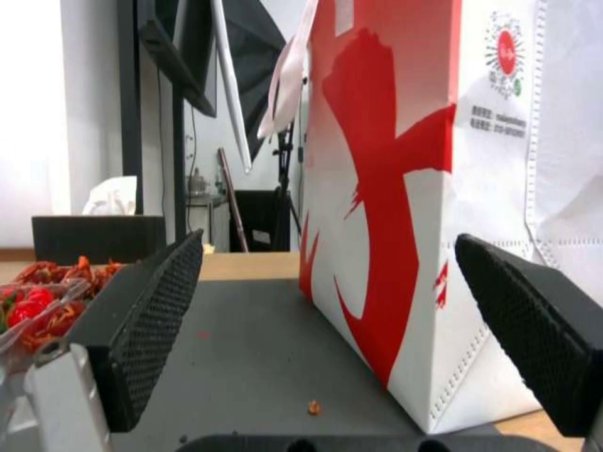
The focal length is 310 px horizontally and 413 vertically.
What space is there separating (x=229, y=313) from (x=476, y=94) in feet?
1.09

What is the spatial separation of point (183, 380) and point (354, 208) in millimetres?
187

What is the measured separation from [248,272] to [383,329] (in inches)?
15.73

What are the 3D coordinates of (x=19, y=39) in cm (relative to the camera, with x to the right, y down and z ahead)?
(-62.5, -31.2, 66.6)

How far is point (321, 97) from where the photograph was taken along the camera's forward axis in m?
0.33

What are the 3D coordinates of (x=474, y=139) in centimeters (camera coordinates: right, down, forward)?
(10.0, -3.9, 17.9)

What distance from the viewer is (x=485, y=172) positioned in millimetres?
183

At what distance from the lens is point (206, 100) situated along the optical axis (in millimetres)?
1362

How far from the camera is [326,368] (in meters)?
0.28

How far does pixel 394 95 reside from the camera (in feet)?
0.68

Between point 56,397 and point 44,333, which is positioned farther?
point 44,333

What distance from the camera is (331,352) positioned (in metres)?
0.31

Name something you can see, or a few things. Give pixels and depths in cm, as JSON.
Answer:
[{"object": "bag", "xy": [389, 189], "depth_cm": 21.7}]

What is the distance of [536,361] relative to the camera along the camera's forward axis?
0.275 feet

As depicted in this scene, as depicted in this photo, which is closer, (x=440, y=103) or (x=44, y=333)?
(x=440, y=103)

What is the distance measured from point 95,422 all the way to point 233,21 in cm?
139.2

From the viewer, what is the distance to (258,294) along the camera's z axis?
0.48m

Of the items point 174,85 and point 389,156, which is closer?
point 389,156
